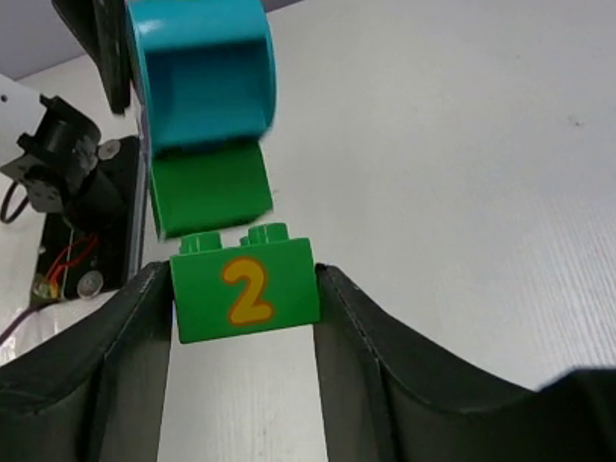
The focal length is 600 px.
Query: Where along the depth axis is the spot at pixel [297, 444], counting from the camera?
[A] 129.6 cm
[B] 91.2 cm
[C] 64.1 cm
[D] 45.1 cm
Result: D
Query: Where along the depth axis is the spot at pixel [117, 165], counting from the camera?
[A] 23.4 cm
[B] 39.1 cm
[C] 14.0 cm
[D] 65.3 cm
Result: D
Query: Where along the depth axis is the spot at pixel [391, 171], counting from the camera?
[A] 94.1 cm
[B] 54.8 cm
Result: B
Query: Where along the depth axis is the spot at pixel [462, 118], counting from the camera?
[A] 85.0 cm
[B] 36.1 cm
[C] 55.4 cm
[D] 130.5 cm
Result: C
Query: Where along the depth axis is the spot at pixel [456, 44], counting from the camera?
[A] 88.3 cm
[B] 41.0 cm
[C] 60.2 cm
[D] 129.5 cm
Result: C
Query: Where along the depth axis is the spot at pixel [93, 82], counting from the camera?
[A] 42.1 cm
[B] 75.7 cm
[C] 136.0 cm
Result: B
